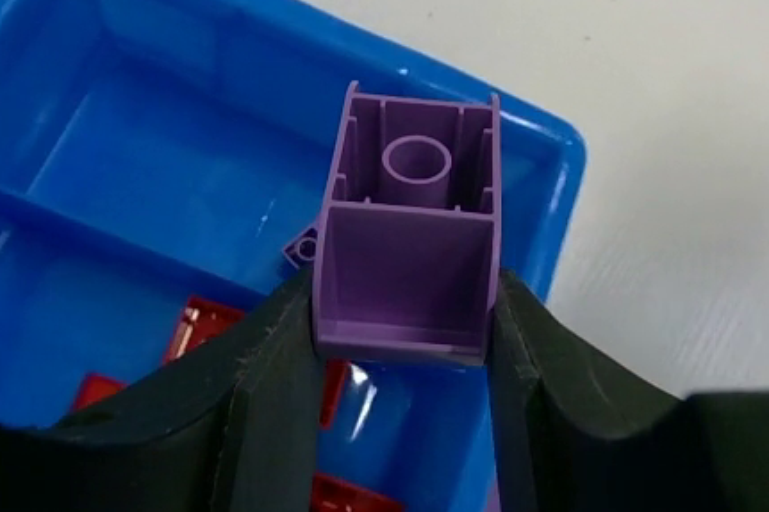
Input: Which way along the image's horizontal axis does the purple lego @ x=407, y=256 need to go to meet the blue tray @ x=106, y=154? Select left or right.
A: left
B: right
Output: A
Input: What depth direction, closer to the camera or farther from it, takes the blue tray @ x=106, y=154 to the purple lego @ x=407, y=256?
A: farther
B: closer
Output: B
Input: Looking at the gripper camera image, is the purple lego @ x=407, y=256 narrower than 0.013 meters?
A: No
B: Yes
Output: A
Input: Down or up: in the picture, where is the blue tray @ x=106, y=154 compared with the purple lego @ x=407, y=256?
A: up
B: down
Output: A
